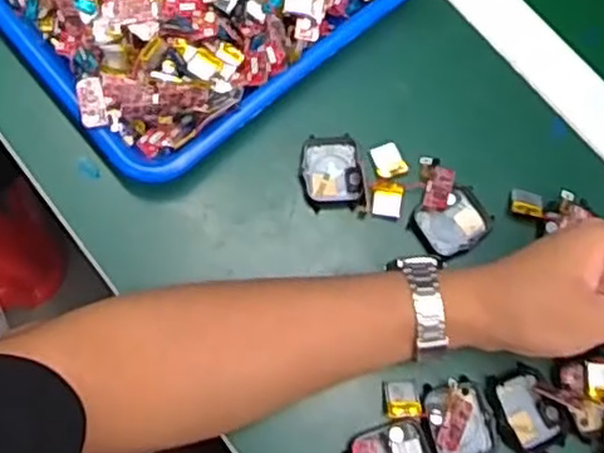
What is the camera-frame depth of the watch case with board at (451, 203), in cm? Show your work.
Edge pixels: (420, 158), (481, 240)
True size parallel to the image plane ≈ 6.5 cm
Size in the image = sqrt((481 - 420)^2 + (240 - 158)^2) = 102 px
Focal length ≈ 740 px
Distance = focal length * true size / size in the image = 740 * 6.5 / 102 = 47.2 cm
